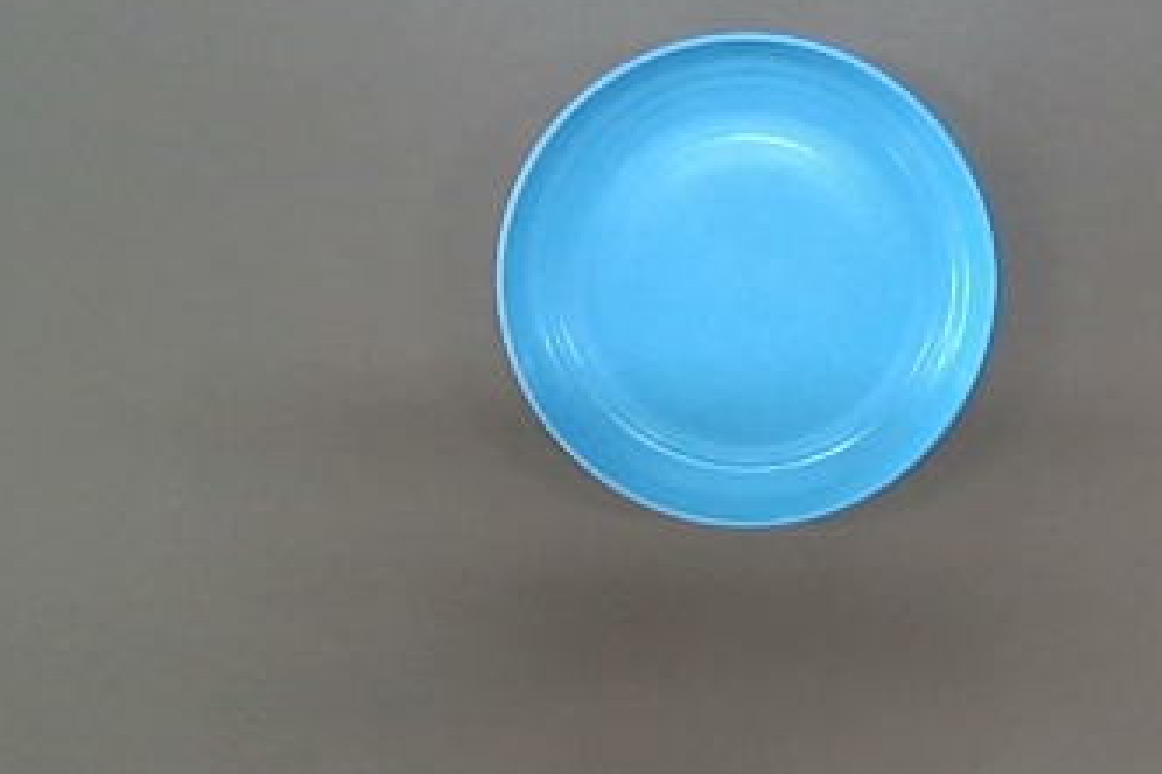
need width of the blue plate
Somewhere near 19.5 cm.

